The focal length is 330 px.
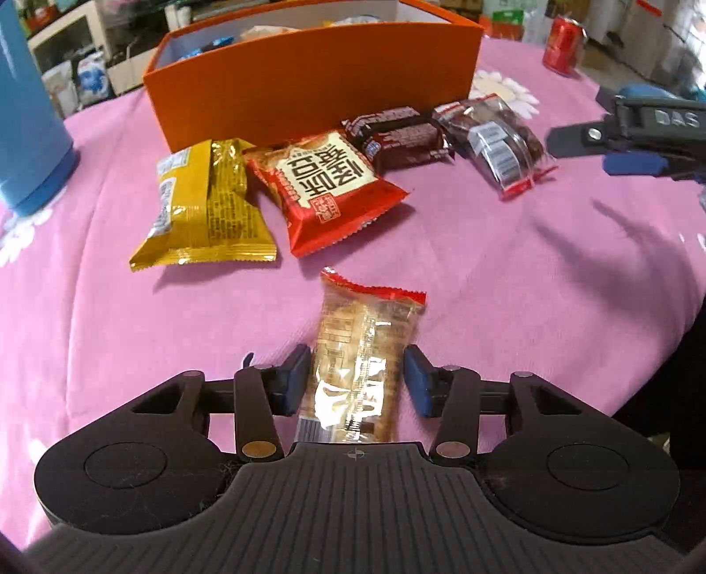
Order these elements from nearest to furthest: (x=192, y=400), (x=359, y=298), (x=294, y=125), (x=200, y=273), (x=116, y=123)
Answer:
(x=192, y=400) < (x=359, y=298) < (x=200, y=273) < (x=294, y=125) < (x=116, y=123)

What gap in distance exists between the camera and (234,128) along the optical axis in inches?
8.88

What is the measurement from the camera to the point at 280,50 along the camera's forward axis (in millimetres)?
186

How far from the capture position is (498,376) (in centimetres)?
16.2

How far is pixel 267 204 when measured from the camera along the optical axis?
22.5cm

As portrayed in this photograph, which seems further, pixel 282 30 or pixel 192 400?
pixel 282 30

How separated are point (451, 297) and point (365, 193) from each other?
0.264ft

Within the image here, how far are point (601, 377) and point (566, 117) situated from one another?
0.342m

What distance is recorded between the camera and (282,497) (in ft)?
0.156

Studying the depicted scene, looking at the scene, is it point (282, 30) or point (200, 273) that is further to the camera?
point (282, 30)

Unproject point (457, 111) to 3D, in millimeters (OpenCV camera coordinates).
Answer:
(83, -142, 249)

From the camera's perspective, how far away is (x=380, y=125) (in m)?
0.239

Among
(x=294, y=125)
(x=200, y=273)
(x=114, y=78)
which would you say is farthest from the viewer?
(x=114, y=78)

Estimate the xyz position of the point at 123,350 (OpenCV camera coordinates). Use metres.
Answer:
(-0.149, 0.045, 0.164)

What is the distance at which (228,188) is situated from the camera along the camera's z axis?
0.635 ft

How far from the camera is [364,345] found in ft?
0.480

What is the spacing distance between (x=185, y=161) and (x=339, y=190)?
107 millimetres

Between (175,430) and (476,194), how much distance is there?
239 mm

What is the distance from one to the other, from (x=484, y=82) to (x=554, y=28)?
25.7cm

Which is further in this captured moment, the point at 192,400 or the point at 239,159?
the point at 239,159

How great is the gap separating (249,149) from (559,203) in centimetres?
24.9

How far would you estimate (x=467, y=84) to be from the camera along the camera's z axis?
0.881 ft

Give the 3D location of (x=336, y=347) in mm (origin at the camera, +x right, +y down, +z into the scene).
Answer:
(-11, 31, 146)
